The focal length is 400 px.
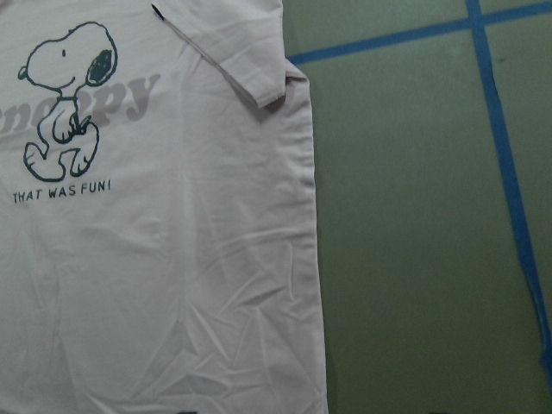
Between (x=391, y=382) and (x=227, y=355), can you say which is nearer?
(x=391, y=382)

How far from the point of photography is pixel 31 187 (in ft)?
1.275

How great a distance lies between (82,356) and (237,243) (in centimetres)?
16.5

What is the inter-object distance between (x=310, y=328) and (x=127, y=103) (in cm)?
26.4

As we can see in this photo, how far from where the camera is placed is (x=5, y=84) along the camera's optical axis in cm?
42.7

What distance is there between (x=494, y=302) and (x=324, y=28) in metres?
0.256

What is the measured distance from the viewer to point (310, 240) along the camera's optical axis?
31.1cm

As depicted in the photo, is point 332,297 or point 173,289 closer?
point 332,297

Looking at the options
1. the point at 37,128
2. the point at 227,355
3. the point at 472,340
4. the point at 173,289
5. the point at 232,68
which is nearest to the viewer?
the point at 472,340

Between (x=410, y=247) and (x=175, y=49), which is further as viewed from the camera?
(x=175, y=49)

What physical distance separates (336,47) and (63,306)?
329 millimetres

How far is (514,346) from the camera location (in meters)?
0.263

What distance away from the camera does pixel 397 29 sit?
12.96 inches

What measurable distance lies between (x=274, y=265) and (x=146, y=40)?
25.6cm

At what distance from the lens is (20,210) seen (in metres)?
0.386

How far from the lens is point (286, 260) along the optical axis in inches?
12.29

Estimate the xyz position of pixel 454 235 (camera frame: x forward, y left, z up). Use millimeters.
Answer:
(286, -127, -22)

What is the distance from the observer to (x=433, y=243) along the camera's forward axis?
288mm

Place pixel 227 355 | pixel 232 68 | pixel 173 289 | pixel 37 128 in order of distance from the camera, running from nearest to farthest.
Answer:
1. pixel 227 355
2. pixel 173 289
3. pixel 232 68
4. pixel 37 128

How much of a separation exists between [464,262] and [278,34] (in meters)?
0.245

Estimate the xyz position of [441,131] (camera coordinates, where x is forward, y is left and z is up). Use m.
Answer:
(0.303, -0.125, 0.056)

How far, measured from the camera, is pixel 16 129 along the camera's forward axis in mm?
409

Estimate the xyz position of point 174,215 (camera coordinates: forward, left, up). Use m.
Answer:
(0.344, 0.088, -0.008)
